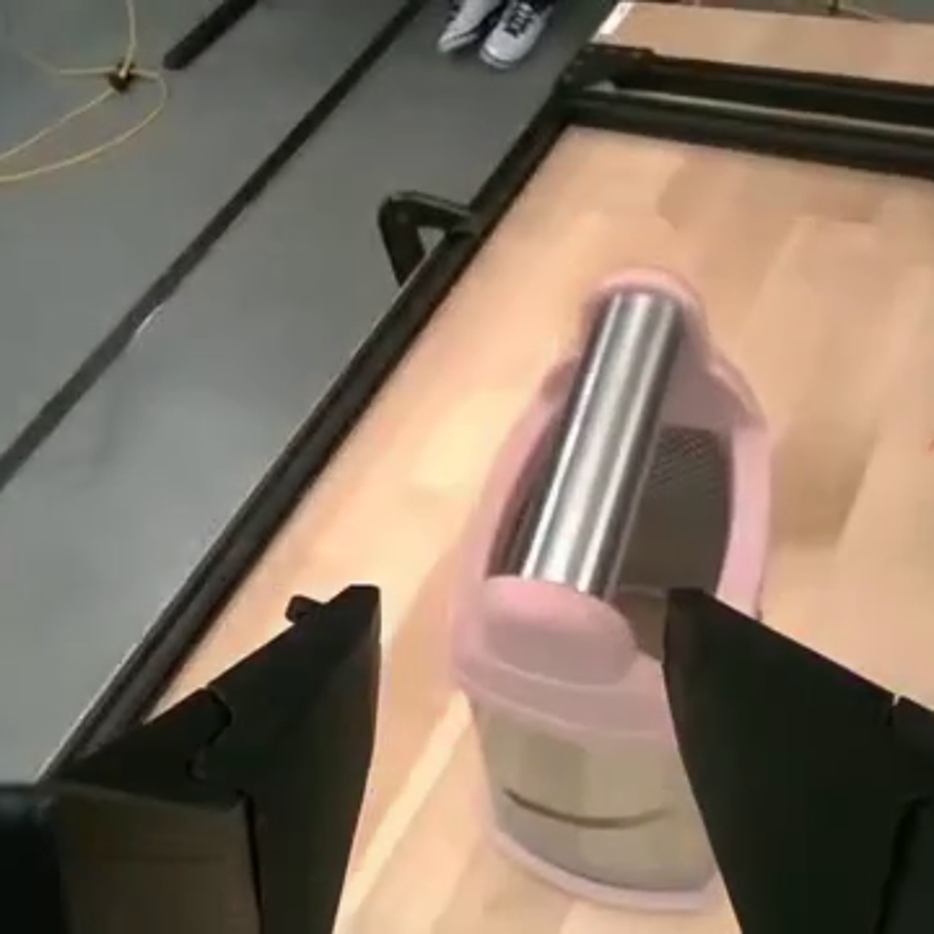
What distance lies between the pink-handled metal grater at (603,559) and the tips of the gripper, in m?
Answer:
Around 0.084 m to the pink-handled metal grater at (603,559).
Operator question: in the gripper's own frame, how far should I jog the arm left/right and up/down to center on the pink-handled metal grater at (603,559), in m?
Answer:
The alignment correction needed for the pink-handled metal grater at (603,559) in gripper coordinates is 0.026 m to the right and 0.027 m down.
